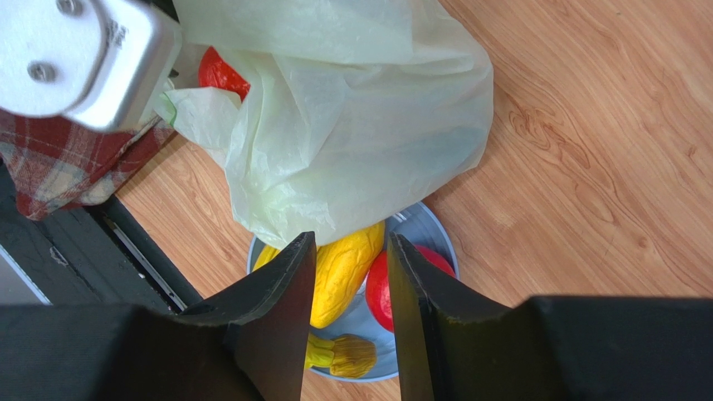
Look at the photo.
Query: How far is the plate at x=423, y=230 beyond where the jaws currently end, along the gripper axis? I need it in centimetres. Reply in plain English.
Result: 10.7 cm in the pointing direction.
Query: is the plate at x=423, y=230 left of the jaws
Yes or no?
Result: No
